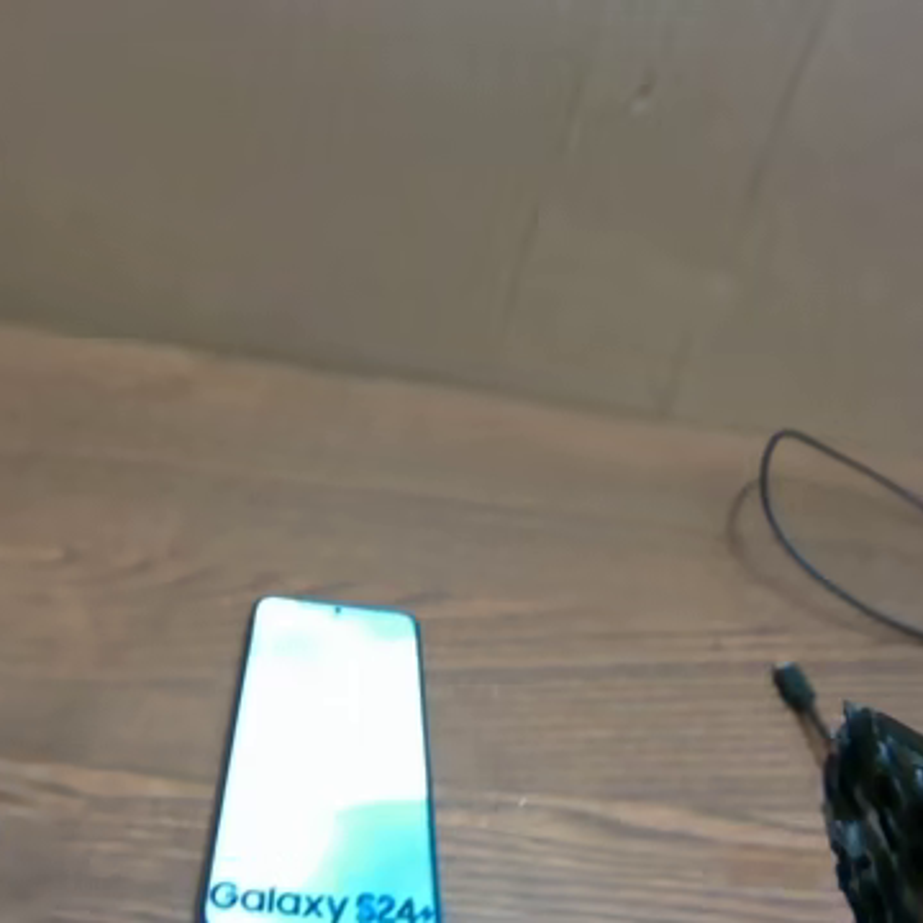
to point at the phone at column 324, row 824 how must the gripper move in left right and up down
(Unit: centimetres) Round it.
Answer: Left by 2 cm, then down by 16 cm
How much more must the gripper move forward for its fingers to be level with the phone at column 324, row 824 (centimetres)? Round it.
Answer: About 13 cm
